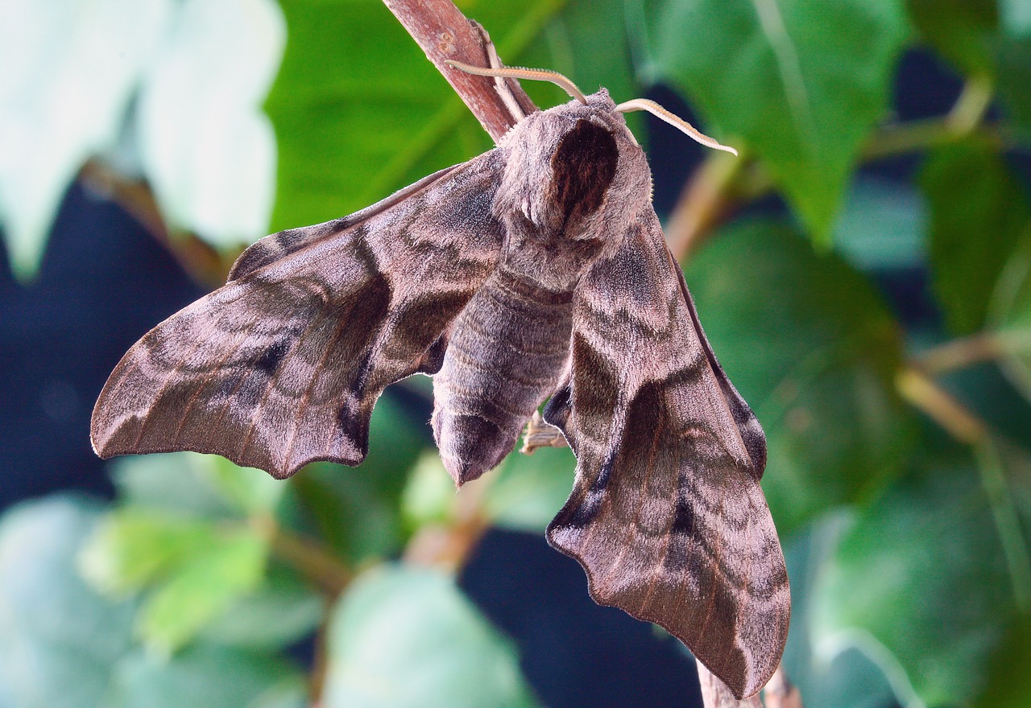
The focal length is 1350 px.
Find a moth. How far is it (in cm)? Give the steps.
Pixel: (493, 356)
Edges: (235, 264), (761, 469)
Span in the image = √((761 − 235)² + (469 − 264)²) = 565 px
True span ≈ 4.3 cm
Distance from the camera = focal length × true span ÷ span in the image = 1350 × 4.3 ÷ 565 = 10.3 cm
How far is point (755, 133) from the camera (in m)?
0.13
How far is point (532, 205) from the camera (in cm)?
10.0
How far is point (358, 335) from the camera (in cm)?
10.3
